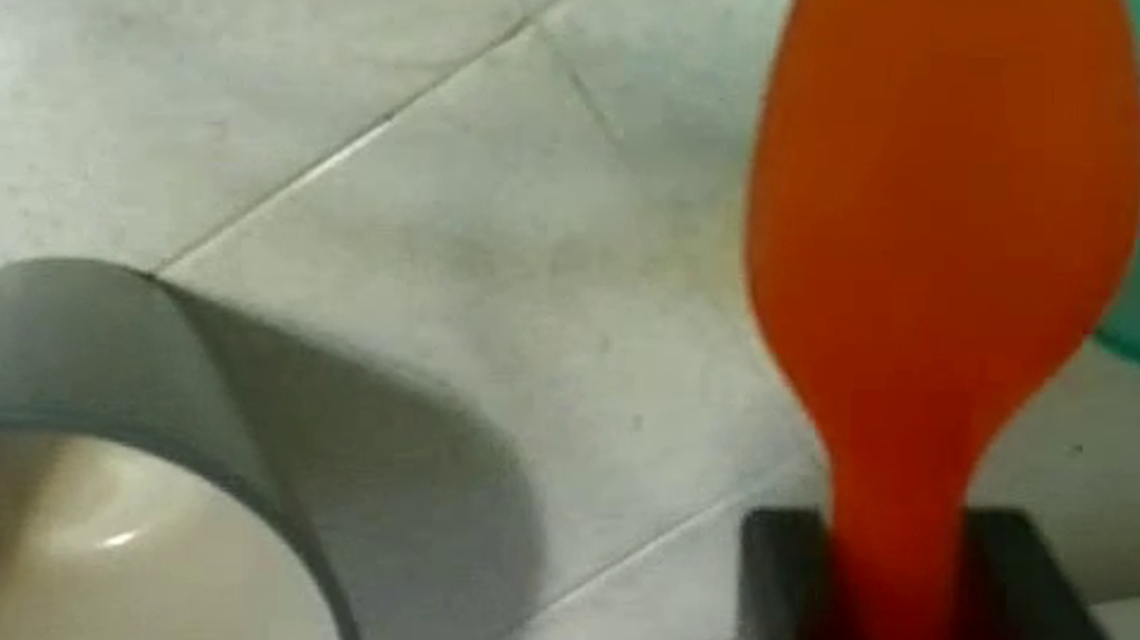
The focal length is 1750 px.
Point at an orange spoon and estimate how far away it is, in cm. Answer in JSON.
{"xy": [945, 177], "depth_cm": 15.0}
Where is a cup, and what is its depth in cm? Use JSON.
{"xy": [1, 636], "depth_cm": 32.5}
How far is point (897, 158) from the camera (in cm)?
15.0
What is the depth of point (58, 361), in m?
0.259
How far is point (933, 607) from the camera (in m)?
0.156
